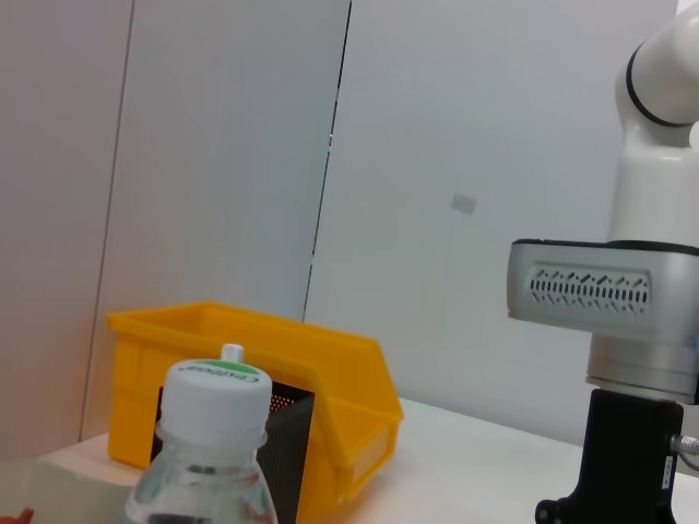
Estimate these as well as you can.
measured distance the surface at (165, 185) to the surface at (476, 313): 45.2 centimetres
the surface at (304, 75) ↔ the surface at (367, 331) distance: 35.9 centimetres
depth of the surface at (606, 297): 37.5 centimetres
less depth (the surface at (476, 313) vs the surface at (165, 185)): the surface at (165, 185)
est. distance the surface at (240, 76) to the surface at (606, 297): 47.7 centimetres
the surface at (240, 76) z distance from camera: 71.2 centimetres
the surface at (367, 331) z distance from camera: 94.5 centimetres
